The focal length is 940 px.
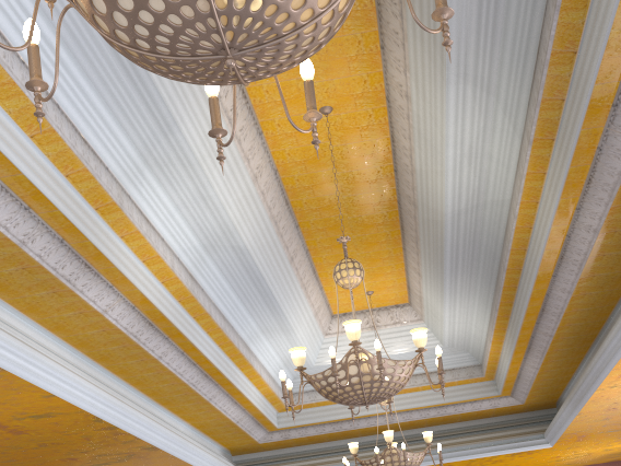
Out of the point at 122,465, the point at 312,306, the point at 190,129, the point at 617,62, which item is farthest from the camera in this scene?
the point at 312,306

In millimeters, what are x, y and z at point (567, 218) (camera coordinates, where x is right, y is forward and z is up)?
(1683, 6241, 93)

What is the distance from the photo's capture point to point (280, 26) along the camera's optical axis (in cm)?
226

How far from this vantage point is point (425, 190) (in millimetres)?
7382

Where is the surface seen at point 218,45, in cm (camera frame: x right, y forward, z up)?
(-20, 227, 40)

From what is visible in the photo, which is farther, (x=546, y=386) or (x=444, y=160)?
(x=546, y=386)

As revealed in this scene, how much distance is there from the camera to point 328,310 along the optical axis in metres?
10.7

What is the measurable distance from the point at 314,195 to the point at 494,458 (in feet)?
18.3

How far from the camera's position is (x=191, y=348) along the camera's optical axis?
7.90 m

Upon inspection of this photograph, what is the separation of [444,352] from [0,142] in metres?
7.42

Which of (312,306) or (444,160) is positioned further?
(312,306)

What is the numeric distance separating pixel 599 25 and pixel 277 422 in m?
7.97

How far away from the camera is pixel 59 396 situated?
20.7 ft

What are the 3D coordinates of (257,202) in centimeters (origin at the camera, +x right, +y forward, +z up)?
(-40, 738, 20)

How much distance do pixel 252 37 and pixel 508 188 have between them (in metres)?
4.69

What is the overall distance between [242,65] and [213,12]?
205 mm

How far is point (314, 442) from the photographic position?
40.0 feet

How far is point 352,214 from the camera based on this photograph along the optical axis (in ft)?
27.7

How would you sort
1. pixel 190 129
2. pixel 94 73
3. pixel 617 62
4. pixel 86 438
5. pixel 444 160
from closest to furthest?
pixel 617 62
pixel 94 73
pixel 190 129
pixel 444 160
pixel 86 438

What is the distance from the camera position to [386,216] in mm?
8542

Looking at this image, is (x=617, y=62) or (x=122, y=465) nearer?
(x=617, y=62)

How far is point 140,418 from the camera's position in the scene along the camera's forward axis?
25.2 ft

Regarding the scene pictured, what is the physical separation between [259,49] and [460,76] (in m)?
3.46
